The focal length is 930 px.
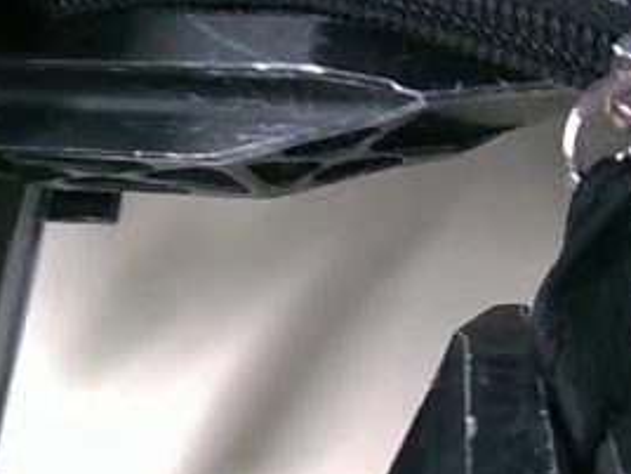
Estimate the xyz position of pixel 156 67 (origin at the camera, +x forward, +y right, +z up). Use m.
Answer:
(0.100, -0.016, 0.018)

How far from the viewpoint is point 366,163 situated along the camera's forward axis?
104 mm

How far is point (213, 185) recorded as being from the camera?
105 millimetres

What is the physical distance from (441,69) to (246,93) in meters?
0.02

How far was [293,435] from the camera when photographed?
15.3cm

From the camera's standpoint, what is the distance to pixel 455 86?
3.47 inches

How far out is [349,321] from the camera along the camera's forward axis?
0.16 metres

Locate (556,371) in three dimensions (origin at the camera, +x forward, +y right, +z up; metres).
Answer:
(0.071, 0.019, -0.011)

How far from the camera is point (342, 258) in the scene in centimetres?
16.2

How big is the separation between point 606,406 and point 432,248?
0.288ft

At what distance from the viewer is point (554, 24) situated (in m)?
0.08

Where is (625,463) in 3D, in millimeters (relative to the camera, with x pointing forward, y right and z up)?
(64, 22, -16)

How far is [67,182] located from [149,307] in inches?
2.42

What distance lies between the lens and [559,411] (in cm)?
7.0

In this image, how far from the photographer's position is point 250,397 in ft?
0.52

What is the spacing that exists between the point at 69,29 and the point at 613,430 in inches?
2.85

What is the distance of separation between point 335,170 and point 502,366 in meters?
0.04

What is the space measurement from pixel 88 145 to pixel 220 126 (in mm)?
15
